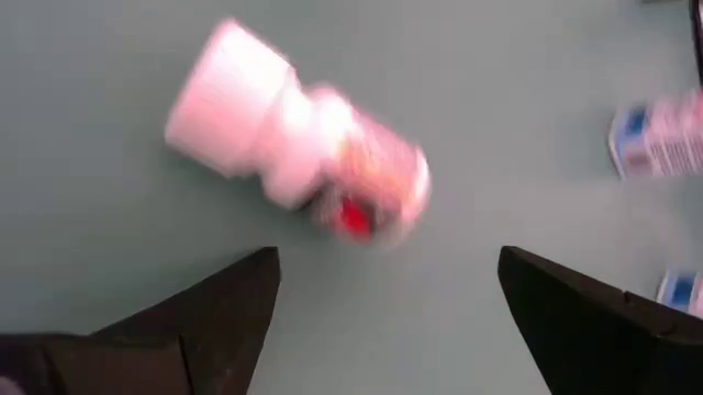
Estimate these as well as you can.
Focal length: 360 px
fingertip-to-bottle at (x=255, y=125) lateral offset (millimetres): left by 35
